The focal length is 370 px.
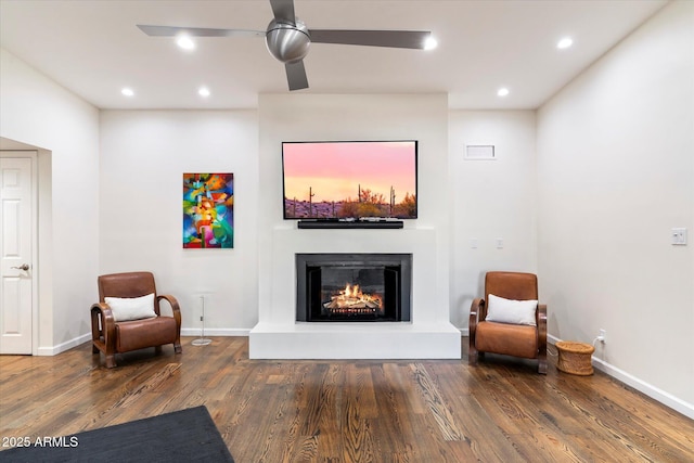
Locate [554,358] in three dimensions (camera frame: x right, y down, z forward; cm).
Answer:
(218, 133, 394)

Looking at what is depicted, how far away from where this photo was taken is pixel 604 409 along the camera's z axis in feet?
9.00

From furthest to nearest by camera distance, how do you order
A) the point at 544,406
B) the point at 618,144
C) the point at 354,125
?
1. the point at 354,125
2. the point at 618,144
3. the point at 544,406

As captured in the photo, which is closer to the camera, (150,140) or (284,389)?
(284,389)

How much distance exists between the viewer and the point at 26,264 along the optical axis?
4086mm

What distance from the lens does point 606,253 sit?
3.48 metres

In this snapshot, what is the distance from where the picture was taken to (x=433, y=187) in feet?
14.2

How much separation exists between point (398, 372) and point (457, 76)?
3.05 m

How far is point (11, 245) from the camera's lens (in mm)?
4105

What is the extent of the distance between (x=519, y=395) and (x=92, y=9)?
4410 mm

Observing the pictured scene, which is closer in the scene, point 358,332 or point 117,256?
point 358,332

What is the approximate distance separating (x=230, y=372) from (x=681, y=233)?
383 centimetres

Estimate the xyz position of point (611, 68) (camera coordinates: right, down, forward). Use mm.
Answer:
(2385, -1469, 3385)

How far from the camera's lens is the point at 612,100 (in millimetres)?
3385

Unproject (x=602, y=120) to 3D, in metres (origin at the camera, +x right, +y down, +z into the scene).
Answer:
(2.41, -1.04, 3.53)

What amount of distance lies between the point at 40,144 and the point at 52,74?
74 centimetres

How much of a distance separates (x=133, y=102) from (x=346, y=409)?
14.3 feet

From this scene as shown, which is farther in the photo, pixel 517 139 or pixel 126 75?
pixel 517 139

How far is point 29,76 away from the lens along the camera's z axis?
3719 millimetres

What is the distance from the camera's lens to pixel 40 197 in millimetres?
4090

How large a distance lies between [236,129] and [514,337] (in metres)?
4.08

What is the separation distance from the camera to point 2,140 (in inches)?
141

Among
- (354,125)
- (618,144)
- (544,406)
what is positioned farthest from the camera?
(354,125)
